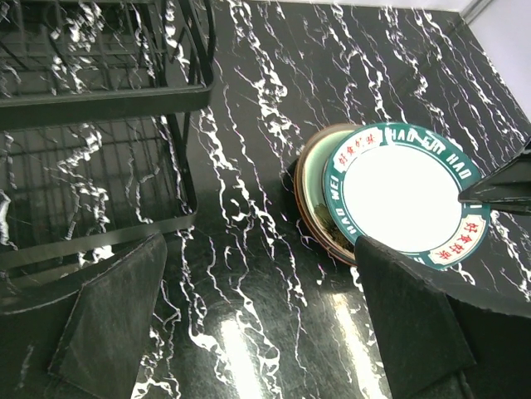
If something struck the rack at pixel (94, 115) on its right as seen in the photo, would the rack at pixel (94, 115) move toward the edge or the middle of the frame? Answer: The edge.
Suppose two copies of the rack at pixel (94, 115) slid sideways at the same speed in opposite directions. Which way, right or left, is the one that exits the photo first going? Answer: Left.
